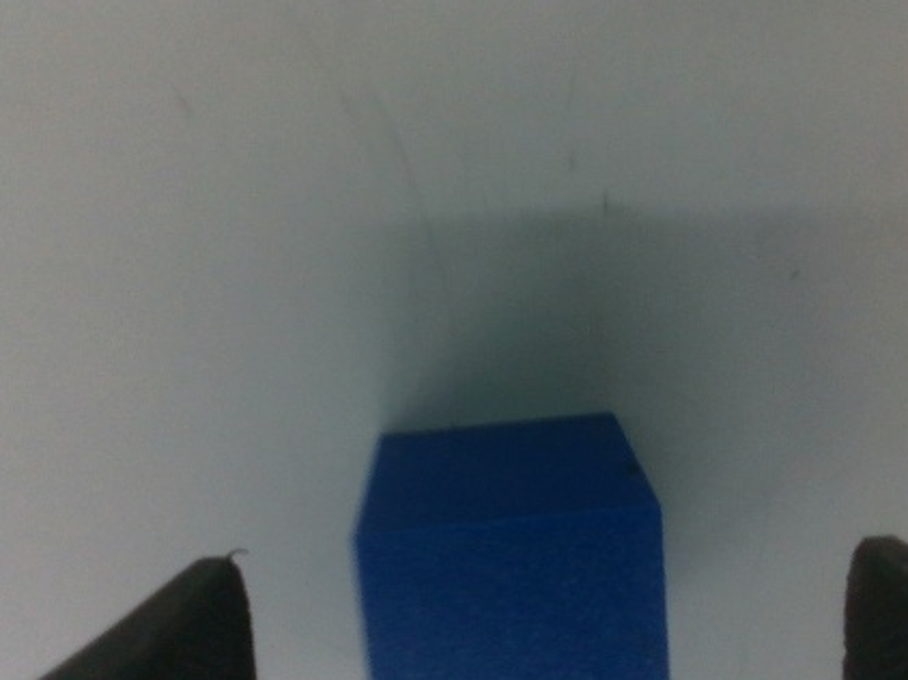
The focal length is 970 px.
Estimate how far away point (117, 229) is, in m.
0.183
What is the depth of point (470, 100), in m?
0.179
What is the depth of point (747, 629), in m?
0.214
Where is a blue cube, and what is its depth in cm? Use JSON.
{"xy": [511, 517], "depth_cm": 14.7}
